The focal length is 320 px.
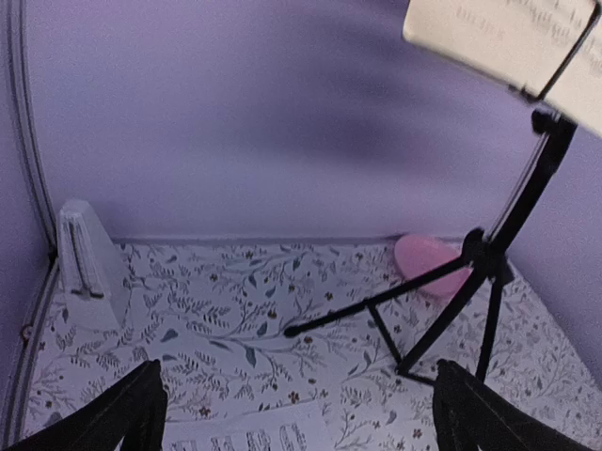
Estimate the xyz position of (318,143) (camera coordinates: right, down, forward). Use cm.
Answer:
(3.7, -14.3, 57.7)

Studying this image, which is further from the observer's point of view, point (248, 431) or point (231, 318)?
point (231, 318)

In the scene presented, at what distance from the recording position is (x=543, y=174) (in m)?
0.241

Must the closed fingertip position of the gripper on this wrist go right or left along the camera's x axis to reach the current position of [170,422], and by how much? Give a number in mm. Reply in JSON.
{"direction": "left", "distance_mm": 168}

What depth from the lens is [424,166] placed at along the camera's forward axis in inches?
26.32

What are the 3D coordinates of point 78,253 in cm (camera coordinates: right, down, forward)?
(-29.5, 4.3, 36.1)

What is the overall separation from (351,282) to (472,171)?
1.384ft

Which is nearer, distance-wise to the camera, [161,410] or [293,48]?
[161,410]

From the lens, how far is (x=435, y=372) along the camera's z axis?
1.574 feet

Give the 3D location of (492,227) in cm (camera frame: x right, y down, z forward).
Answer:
(60.9, 2.1, 88.1)

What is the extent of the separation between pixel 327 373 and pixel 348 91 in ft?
1.536

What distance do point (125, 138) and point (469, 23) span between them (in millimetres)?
523

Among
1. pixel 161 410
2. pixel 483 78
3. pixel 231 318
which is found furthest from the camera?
pixel 483 78

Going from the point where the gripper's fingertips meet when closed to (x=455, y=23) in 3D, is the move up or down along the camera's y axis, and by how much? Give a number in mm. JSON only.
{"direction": "up", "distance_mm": 147}

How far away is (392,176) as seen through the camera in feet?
2.174

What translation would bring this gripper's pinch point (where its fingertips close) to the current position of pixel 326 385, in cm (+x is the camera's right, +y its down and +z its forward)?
(4.3, 19.5, 34.4)

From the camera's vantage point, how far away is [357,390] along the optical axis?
438 millimetres

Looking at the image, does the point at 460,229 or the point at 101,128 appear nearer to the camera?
the point at 101,128

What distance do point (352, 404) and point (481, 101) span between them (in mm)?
648

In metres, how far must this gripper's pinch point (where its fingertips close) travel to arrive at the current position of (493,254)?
0.296

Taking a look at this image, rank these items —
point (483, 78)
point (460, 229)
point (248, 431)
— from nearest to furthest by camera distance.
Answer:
point (248, 431) → point (483, 78) → point (460, 229)

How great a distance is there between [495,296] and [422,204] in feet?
1.539

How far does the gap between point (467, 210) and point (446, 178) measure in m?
0.162

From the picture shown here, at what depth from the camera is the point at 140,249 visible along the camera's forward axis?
1.883 feet

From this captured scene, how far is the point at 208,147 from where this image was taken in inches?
20.92

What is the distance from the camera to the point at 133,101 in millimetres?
448

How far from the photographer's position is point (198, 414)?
362 mm
